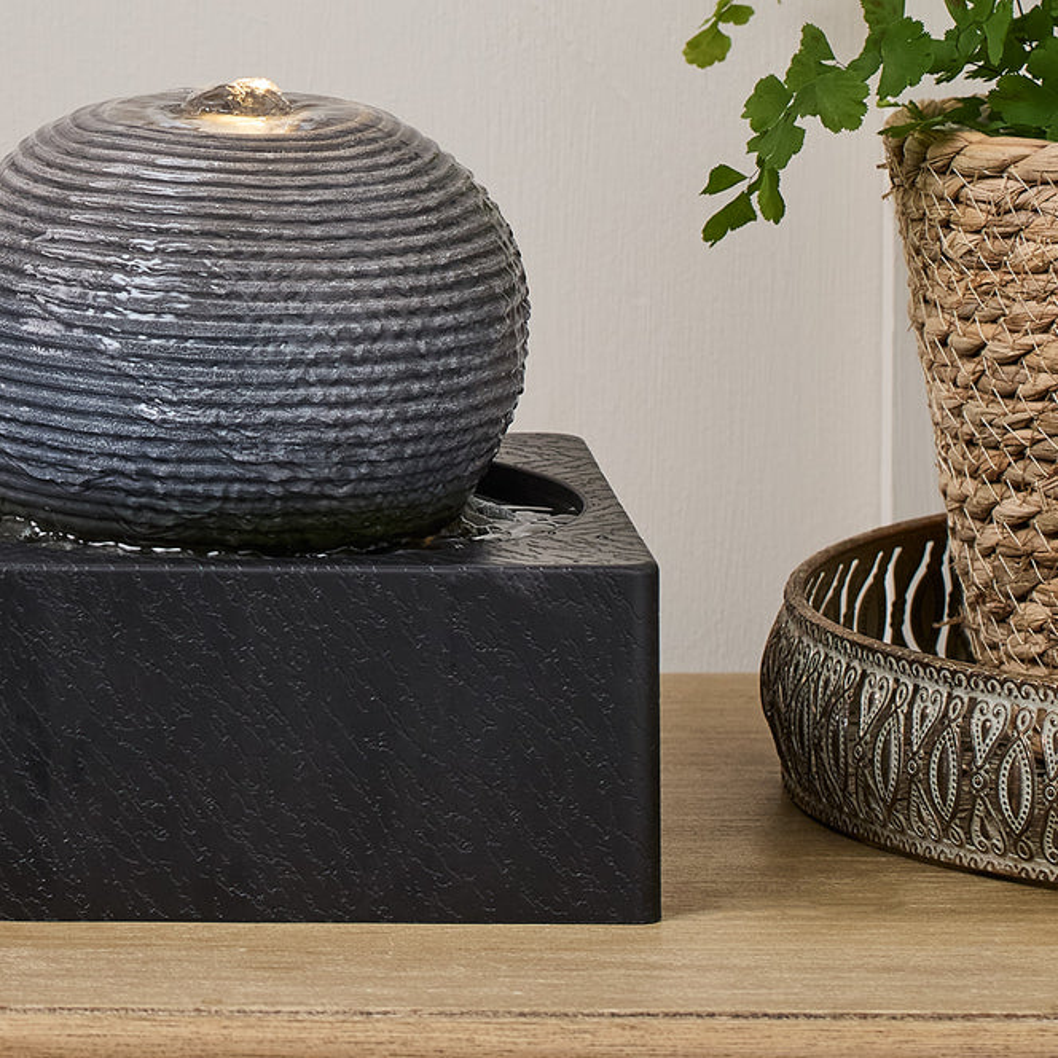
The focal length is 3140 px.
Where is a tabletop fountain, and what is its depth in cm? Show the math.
Location: (231, 556)
Edge pixels: (66, 117), (384, 920)
Size in pixels = √((384 − 66)² + (920 − 117)²) = 864 px
Physical size ≈ 23.1 cm
Distance from the camera = focal length × physical size ÷ size in pixels = 3140 × 23.1 ÷ 864 = 84.0 cm
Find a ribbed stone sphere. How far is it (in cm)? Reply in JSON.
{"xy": [230, 324], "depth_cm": 82.6}
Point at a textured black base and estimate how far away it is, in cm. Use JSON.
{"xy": [236, 714], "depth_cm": 83.6}
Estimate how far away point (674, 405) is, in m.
1.14
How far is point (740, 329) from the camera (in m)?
1.14
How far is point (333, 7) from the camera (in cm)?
112.2
